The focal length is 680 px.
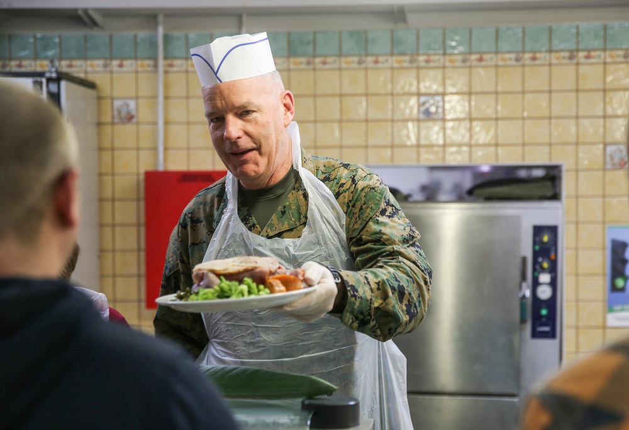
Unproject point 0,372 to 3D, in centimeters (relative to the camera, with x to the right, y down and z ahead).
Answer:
(-30, 15, 65)

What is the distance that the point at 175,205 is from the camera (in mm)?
3836

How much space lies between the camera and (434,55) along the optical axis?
3.89m

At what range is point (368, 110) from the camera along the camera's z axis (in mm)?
3936

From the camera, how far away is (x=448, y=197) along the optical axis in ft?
12.5

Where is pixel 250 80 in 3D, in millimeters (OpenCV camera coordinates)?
(-172, -364, 1840)

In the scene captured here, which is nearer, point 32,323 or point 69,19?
point 32,323

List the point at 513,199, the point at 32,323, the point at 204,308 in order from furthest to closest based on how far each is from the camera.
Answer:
the point at 513,199 > the point at 204,308 > the point at 32,323

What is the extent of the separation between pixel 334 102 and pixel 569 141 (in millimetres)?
1347

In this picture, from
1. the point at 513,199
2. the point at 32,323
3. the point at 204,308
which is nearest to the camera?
the point at 32,323

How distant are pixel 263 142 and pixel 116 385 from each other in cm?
119

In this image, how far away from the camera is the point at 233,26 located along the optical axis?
13.1ft

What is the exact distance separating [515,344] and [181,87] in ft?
7.72

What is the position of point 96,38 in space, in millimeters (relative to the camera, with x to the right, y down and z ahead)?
(-1293, -1051, 4043)

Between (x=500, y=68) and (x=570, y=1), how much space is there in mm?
493

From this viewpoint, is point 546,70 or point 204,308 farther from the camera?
point 546,70

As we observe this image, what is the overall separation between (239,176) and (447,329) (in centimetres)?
189

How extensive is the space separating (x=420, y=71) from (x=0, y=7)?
2.33 m

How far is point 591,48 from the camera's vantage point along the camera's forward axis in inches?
151

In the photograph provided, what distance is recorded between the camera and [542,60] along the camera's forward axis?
3.85 meters

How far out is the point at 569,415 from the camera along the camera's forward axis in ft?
1.98

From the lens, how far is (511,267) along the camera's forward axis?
3354 mm
